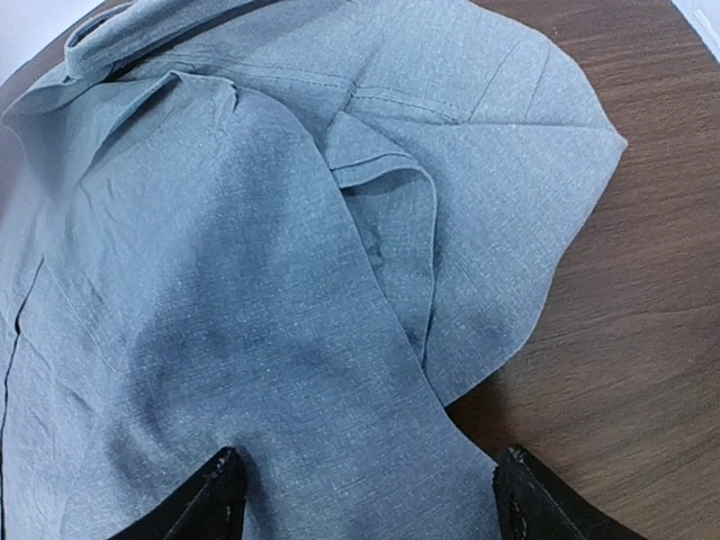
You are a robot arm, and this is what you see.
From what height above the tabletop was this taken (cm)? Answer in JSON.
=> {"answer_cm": 14.9}
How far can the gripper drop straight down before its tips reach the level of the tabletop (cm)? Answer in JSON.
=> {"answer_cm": 4.8}
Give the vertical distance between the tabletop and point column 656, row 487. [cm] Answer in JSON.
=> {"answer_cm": 0.0}
